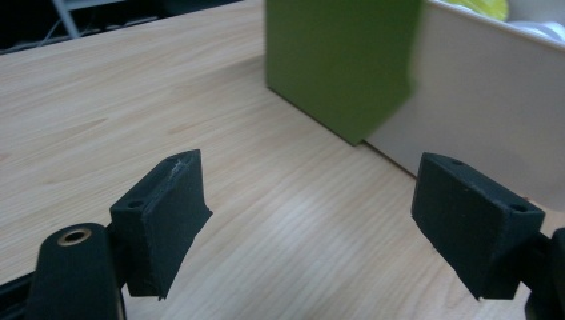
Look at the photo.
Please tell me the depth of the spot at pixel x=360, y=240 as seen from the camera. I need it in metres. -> 0.179 m
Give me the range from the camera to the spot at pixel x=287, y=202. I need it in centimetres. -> 19.9 cm
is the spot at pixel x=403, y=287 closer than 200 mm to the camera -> Yes
